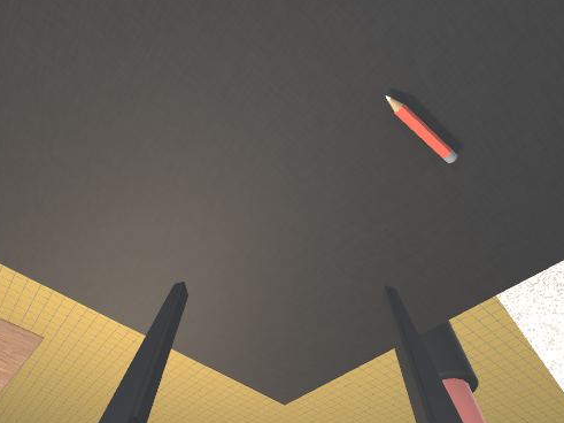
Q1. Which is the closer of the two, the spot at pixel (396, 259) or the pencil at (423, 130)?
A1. the pencil at (423, 130)

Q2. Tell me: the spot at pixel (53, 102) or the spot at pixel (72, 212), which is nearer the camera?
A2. the spot at pixel (53, 102)

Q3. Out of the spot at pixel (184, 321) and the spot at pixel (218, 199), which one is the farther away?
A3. the spot at pixel (184, 321)

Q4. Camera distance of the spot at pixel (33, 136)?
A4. 332 millimetres

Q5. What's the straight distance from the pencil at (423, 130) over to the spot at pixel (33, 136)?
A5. 402 millimetres

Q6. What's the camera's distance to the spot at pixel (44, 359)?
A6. 1669 millimetres

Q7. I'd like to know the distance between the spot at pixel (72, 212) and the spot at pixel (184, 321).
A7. 225 millimetres

